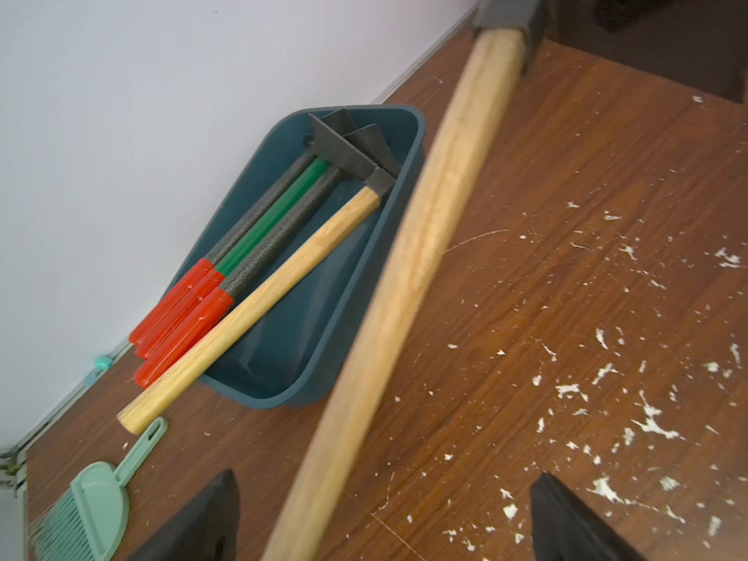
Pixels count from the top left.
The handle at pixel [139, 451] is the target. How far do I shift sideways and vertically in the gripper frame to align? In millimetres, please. Shift 286 mm to the left and 246 mm down.
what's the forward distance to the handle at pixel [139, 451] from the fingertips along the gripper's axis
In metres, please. Roughly 0.209 m ahead of the tips.
